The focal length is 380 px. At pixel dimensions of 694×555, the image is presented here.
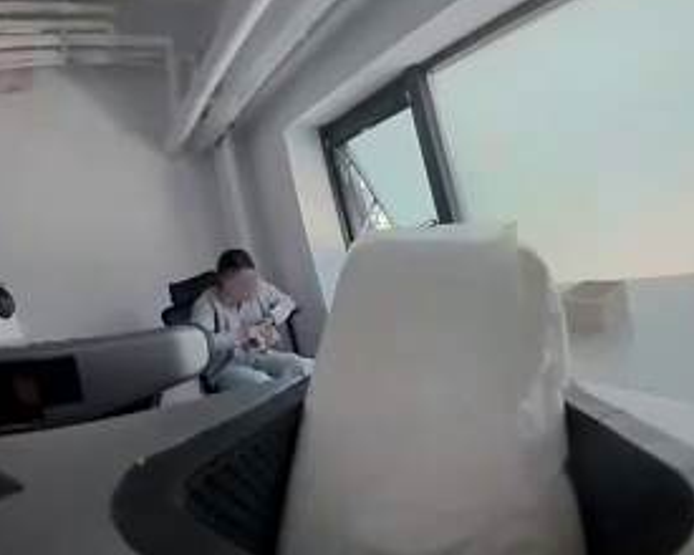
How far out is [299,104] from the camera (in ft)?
6.548

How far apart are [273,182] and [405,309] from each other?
252.8 centimetres

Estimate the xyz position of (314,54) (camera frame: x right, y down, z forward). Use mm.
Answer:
(-208, -1107, 1744)

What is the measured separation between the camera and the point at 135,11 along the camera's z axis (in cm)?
232.0

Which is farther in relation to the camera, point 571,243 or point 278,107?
point 278,107

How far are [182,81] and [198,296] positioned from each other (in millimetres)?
1574

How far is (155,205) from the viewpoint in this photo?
8.939 feet

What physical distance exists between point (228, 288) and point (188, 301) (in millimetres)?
369

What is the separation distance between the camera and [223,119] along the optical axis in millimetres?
2256

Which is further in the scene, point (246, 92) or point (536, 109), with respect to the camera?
point (246, 92)

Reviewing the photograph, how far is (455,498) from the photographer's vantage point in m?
0.085

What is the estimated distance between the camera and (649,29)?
78.8cm

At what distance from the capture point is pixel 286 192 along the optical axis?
237.9cm

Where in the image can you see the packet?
[432, 397]

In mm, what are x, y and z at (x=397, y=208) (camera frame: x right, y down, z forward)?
(287, -401, 2191)

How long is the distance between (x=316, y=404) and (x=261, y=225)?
280.9 centimetres

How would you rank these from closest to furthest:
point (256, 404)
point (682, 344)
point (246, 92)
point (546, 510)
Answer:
point (546, 510) → point (256, 404) → point (682, 344) → point (246, 92)

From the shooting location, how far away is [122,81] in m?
2.539

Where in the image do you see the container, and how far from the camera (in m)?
(594, 306), 0.687 m
